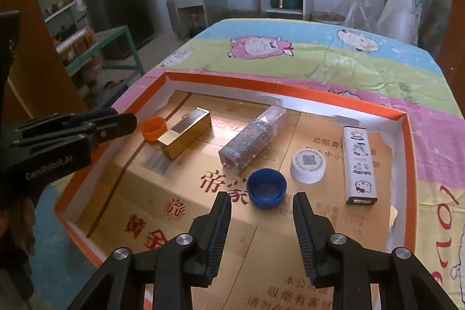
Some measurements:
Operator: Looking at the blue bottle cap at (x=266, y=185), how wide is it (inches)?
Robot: Something like 1.2 inches.
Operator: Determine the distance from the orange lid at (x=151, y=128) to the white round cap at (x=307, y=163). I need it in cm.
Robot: Roughly 16.9 centimetres in a straight line.
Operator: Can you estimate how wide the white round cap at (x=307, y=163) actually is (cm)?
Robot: I'd say 2.8 centimetres.
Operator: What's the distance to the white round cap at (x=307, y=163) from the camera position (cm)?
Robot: Maybe 17.3 centimetres.
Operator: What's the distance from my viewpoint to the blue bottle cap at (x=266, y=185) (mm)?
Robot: It's about 168 millimetres away.
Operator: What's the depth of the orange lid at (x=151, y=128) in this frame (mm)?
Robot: The camera is 217 millimetres from the orange lid at (x=151, y=128).
